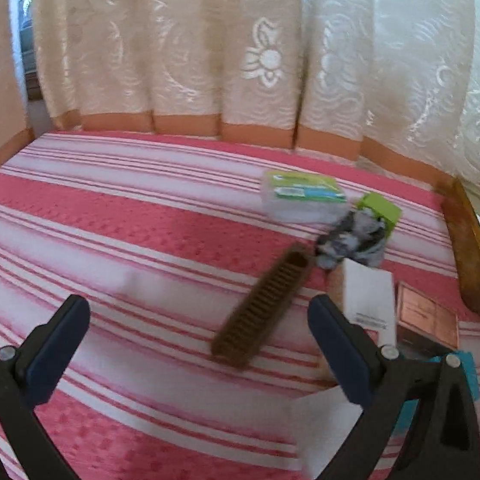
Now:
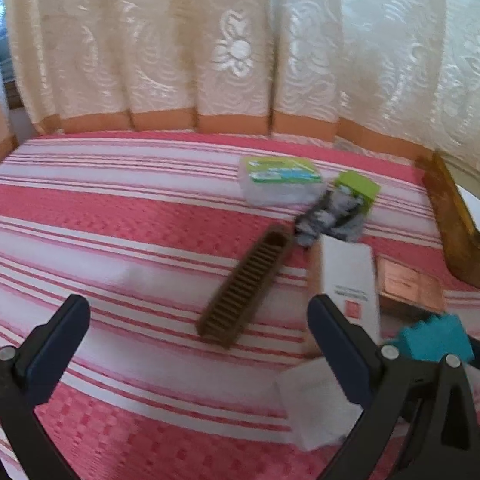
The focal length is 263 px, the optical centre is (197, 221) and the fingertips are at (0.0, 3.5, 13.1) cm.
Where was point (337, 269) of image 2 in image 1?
[358, 294]
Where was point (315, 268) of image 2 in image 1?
[337, 293]
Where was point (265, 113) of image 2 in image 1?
[291, 127]
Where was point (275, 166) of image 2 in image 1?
[299, 182]
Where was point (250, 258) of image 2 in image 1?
[269, 277]
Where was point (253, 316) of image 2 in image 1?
[268, 338]
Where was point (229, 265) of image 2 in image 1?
[247, 283]
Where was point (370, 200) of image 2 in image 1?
[391, 224]
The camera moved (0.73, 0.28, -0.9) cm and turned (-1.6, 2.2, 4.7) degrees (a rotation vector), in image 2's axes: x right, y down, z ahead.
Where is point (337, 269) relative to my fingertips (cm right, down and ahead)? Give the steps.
In image 1: (358, 294)
Lens distortion: too large to triangulate
Depth by eye ≈ 14.8 cm
Right of the camera ≈ 8.9 cm
Down from the camera ≈ 3.0 cm
Offset = (right, down, depth) - fingertips = (8.9, 3.0, 14.8) - (0.0, 3.5, 13.1) = (8.9, -0.5, 1.7) cm
Between the fingers? no
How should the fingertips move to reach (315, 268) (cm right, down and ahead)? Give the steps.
In image 1: (337, 293)
Lens distortion: too large to triangulate
Depth by eye ≈ 16.2 cm
Right of the camera ≈ 7.9 cm
Down from the camera ≈ 3.1 cm
Offset = (right, down, depth) - fingertips = (7.9, 3.1, 16.2) - (0.0, 3.5, 13.1) = (7.9, -0.4, 3.1) cm
Between the fingers? no
